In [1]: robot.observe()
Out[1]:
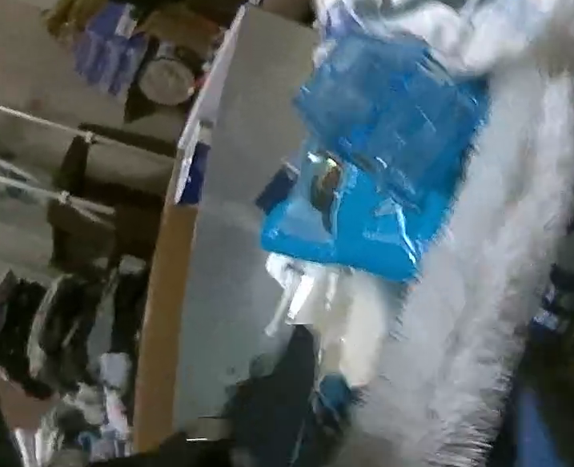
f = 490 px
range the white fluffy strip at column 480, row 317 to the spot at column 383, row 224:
79 mm
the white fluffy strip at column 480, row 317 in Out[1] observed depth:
94 mm
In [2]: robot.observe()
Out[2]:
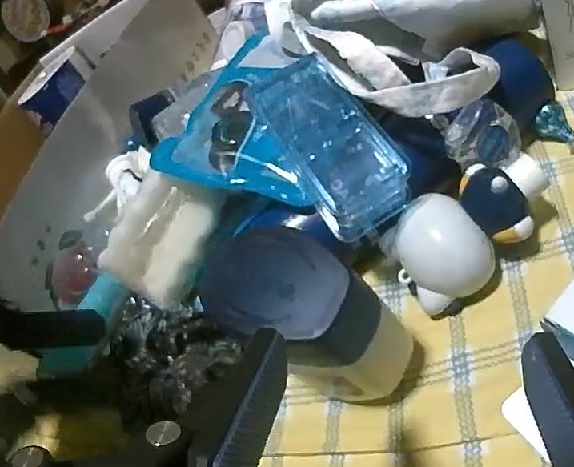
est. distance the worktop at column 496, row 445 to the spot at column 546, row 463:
21 mm
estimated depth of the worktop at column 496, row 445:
163 mm
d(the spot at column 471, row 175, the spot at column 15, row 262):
258 mm
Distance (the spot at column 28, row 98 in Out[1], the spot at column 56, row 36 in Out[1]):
305 mm
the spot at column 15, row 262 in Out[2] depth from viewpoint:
266 mm
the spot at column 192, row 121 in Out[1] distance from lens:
588 mm
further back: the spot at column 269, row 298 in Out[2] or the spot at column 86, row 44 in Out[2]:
The spot at column 86, row 44 in Out[2]
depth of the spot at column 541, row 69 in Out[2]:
218 mm
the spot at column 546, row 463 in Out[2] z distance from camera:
148 mm
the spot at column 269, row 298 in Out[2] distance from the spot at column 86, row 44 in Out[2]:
526 mm
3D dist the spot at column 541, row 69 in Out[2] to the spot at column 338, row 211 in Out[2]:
130 mm
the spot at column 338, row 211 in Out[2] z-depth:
210 mm
